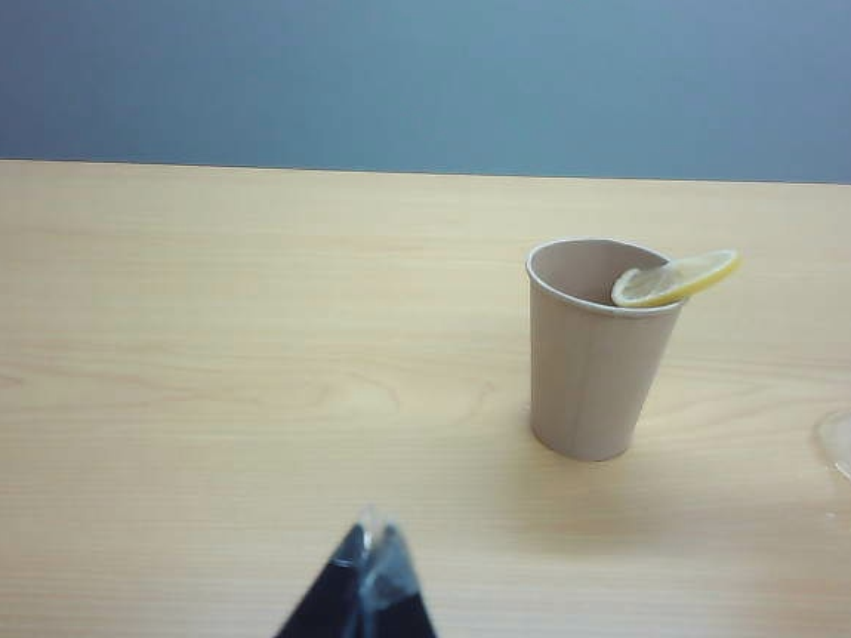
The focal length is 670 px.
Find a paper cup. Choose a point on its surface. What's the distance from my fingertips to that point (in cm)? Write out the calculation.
Where the fingertips would meet: pixel (370, 553), depth: about 9.5 cm
Paper cup: pixel (597, 350), depth: about 29.6 cm
Ahead = object depth - fingertip depth = 29.6 - 9.5 = 20.1 cm
Right of the fingertips: about 8.0 cm
Down from the fingertips: about -0.9 cm
Distance = sqrt(ahead^2 + right^2 + down^2) = sqrt(20.1^2 + 8.0^2 + (-0.9)^2) = 21.7 cm
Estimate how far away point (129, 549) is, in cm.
28.0
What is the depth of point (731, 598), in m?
0.267
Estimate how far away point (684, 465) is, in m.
0.334
